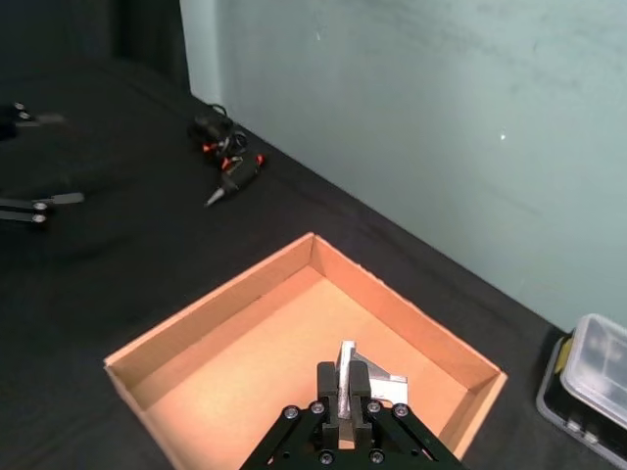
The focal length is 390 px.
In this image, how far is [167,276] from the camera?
356 millimetres

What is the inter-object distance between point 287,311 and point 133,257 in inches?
6.21

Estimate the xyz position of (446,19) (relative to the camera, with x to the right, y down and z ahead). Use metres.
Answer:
(0.203, -0.330, 0.582)

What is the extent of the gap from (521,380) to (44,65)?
33.18 inches

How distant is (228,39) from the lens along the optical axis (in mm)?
953

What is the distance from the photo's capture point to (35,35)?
664mm

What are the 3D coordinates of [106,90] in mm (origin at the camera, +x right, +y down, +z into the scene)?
(-328, -231, 607)

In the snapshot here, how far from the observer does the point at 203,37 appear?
3.126 feet

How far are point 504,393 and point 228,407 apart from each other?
0.223 metres

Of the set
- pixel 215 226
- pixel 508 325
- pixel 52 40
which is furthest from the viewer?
pixel 52 40

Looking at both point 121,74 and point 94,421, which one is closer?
point 94,421

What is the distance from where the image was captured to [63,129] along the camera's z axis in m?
0.508

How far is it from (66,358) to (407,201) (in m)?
0.643

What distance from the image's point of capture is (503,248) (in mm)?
676

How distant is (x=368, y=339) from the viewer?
33.4 cm

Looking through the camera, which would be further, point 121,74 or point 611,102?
point 121,74

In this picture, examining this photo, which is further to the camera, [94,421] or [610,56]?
[610,56]

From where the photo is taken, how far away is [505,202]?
63.8cm

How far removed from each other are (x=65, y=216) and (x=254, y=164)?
0.212m

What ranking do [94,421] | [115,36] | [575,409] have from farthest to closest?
[115,36]
[575,409]
[94,421]

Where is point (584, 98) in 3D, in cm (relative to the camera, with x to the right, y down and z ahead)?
(35.8, -18.1, 50.4)

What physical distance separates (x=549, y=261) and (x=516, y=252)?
5.1 centimetres

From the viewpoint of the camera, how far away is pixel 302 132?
0.913m
